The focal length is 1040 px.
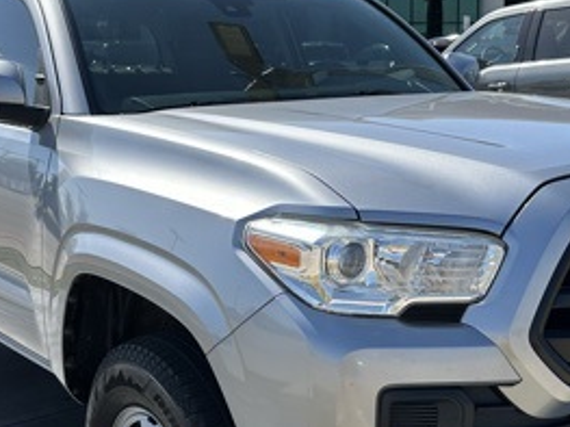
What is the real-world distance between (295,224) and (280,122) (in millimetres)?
695

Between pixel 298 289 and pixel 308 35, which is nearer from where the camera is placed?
pixel 298 289

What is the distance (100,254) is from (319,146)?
721mm

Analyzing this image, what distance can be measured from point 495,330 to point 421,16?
153 feet

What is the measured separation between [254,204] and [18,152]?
4.47ft

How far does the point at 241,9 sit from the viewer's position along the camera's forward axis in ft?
13.0

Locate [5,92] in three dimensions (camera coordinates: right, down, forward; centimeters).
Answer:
(-88, -38, 332)

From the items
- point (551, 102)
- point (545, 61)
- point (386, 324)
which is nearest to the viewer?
point (386, 324)

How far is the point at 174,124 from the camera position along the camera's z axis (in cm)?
306

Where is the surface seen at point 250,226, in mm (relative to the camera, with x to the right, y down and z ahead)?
(-81, 32, 2446)

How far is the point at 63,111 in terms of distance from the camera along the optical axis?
11.0ft

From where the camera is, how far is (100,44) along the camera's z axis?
3.54 meters

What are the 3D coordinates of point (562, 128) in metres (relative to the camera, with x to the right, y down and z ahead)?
(0.78, -0.24, 2.94)

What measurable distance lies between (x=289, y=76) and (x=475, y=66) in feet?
3.98

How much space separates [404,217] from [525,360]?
0.41 metres

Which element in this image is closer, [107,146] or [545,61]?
[107,146]

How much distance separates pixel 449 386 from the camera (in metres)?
2.23

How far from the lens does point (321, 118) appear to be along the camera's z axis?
3091 millimetres

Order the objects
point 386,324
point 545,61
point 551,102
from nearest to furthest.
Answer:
point 386,324 < point 551,102 < point 545,61

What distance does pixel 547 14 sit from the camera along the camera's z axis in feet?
31.6

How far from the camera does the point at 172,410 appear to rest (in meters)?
2.61

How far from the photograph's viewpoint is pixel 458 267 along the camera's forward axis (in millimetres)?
2292

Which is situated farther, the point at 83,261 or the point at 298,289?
the point at 83,261
